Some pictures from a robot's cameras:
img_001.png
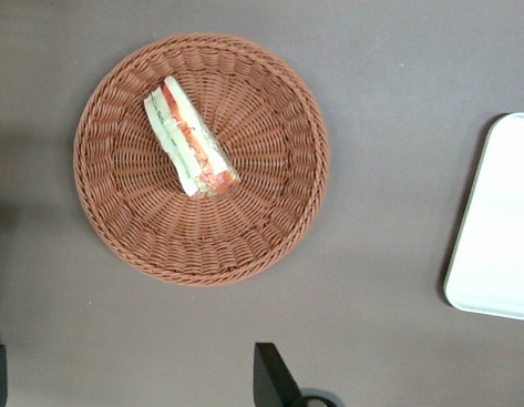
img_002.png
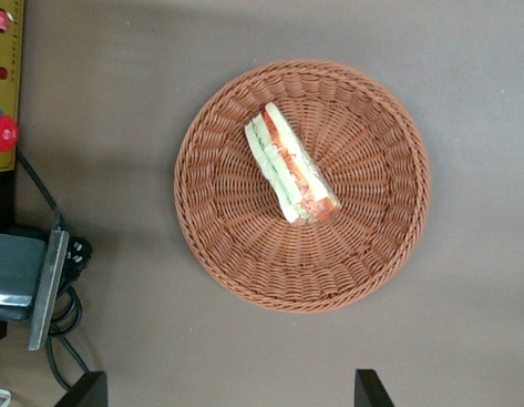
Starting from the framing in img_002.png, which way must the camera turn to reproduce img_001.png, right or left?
Right
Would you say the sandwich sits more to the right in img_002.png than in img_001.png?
Yes
